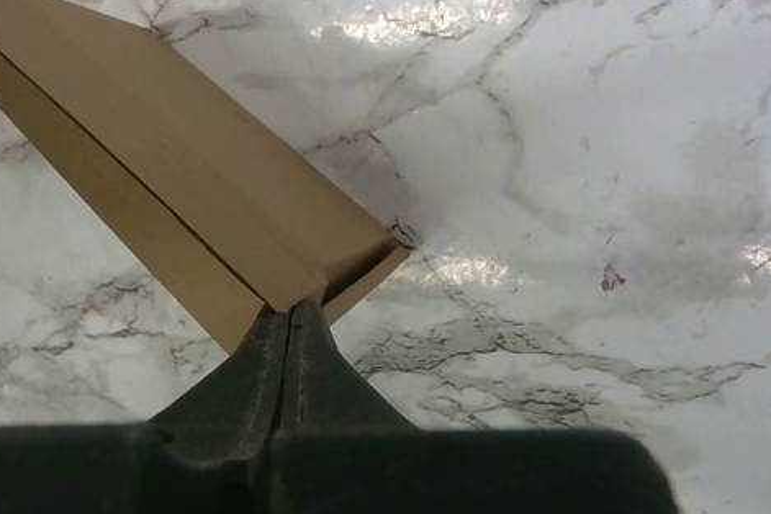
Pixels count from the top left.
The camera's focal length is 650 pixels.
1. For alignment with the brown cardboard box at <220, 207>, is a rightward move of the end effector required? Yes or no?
No
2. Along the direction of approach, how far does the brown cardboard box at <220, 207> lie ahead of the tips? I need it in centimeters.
About 2.5 centimeters, forward only.
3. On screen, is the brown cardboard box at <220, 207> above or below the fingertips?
In the image, the brown cardboard box at <220, 207> is above the fingertips.
